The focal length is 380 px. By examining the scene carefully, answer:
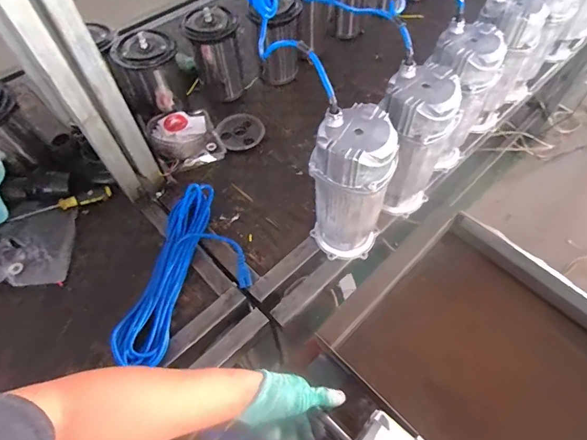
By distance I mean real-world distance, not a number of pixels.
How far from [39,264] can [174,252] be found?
30.7 centimetres

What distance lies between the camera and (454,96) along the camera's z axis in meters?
0.617

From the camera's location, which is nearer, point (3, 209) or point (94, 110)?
point (94, 110)

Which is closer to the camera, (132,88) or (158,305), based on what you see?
(158,305)

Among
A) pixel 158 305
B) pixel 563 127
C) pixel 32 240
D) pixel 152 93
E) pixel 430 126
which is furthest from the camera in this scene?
pixel 563 127

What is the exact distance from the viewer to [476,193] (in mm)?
1908

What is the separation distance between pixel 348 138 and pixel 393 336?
0.596 m

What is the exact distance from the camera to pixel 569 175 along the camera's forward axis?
2056 mm

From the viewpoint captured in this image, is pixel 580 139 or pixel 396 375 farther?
pixel 580 139

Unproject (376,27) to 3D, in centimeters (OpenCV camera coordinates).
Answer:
(27.0, -62.4, 123.2)

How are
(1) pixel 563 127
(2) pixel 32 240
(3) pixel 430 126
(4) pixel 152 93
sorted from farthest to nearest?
(1) pixel 563 127 → (4) pixel 152 93 → (2) pixel 32 240 → (3) pixel 430 126

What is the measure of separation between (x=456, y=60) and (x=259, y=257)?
1.735 ft

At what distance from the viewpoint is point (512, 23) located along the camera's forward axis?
742 millimetres

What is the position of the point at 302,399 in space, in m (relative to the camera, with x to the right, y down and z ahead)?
(0.012, 0.247, 0.525)

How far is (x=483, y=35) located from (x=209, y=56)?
62.9 cm

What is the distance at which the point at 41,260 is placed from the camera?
0.819 meters

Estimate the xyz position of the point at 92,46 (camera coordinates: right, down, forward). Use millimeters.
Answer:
(-322, -277, 619)

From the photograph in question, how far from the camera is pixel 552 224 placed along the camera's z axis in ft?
6.661

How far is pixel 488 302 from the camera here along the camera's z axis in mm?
904

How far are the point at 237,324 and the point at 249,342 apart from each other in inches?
1.56

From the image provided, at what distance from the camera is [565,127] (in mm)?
2086

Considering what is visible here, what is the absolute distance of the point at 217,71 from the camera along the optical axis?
1018mm

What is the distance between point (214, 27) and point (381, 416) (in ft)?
2.966
